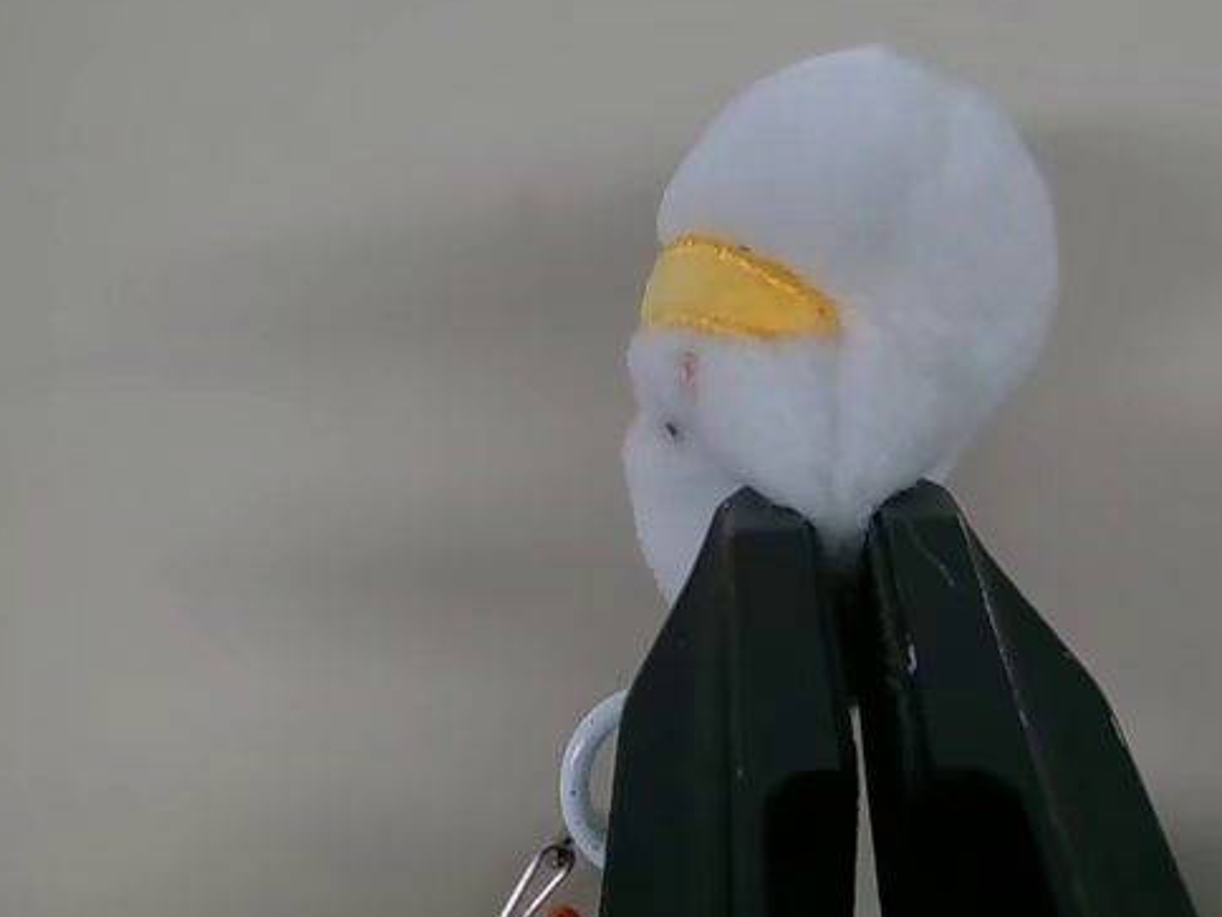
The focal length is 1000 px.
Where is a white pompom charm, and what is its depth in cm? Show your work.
Position in the image: (852, 279)
Edges: (628, 365), (1055, 225)
Size in the image = √((1055 - 628)² + (365 - 225)²) = 449 px
Actual size ≈ 4.3 cm
Depth = focal length × actual size / size in the image = 1000 × 4.3 / 449 = 9.6 cm
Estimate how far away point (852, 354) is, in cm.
8.6
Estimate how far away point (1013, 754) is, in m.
0.063
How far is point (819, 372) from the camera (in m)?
0.085
